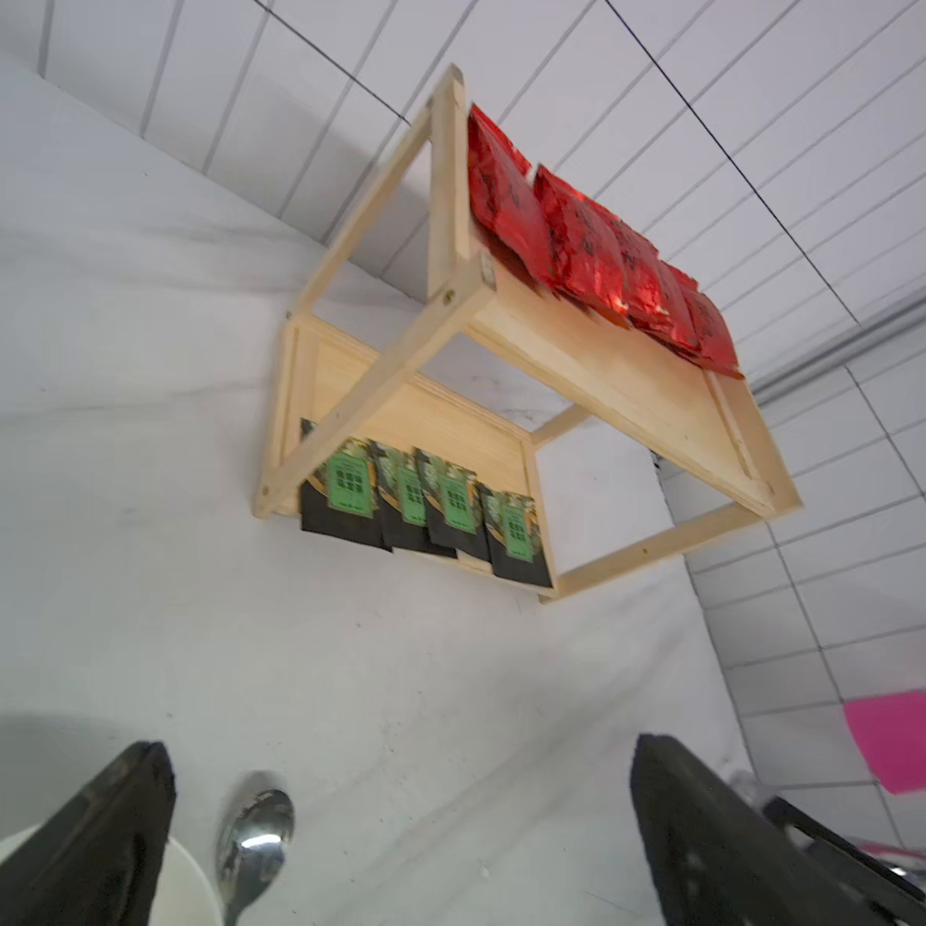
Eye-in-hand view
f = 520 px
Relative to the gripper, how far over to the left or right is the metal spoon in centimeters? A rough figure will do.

left: 7 centimetres

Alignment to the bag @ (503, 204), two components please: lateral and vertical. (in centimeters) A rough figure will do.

right: 6 centimetres, then up: 8 centimetres

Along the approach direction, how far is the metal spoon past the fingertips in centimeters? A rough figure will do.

10 centimetres

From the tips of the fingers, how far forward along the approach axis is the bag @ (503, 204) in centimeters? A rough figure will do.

22 centimetres

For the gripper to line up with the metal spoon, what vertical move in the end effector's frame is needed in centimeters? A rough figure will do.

down: 19 centimetres

